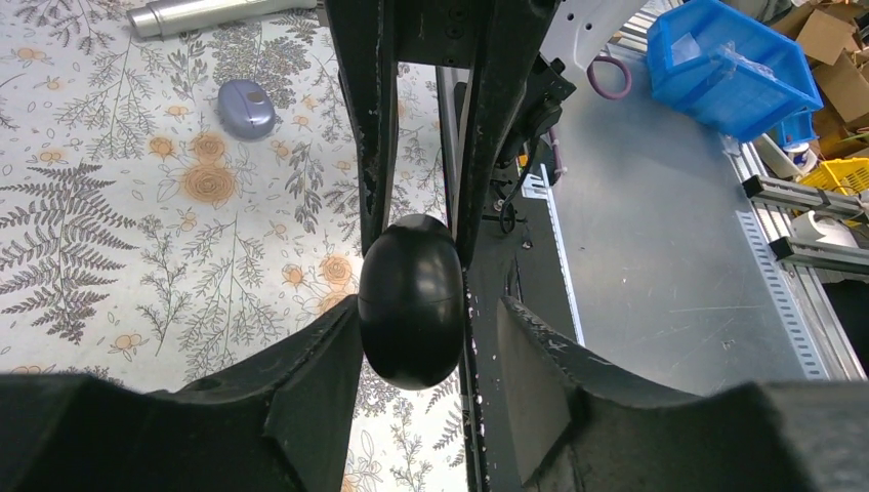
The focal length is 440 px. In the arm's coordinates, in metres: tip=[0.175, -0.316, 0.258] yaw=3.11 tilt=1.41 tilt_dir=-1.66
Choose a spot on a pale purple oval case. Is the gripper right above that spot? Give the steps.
Pale purple oval case: pixel (246, 109)
Where the gripper would land: (335, 419)
Offset right in the image: about -0.122 m
Offset up in the image: about 0.270 m
Image right, in the arm's axes = (cos(yaw), sin(yaw)) = (cos(3.11), sin(3.11)) = (-1.000, 0.032)
Image up, in the arm's axes = (-sin(yaw), cos(yaw)) = (-0.032, -1.000)
Move = offset right * image right + offset up * image up = -0.122 * (-1.000, 0.032) + 0.270 * (-0.032, -1.000) = (0.113, -0.274) m
Target = tip + move = (0.175, -0.316) + (0.113, -0.274) = (0.288, -0.590) m
Distance to move = sqrt(0.113^2 + (-0.274)^2) = 0.296 m
Lined up (within 0.02 m)? 0.296 >= 0.02, so no
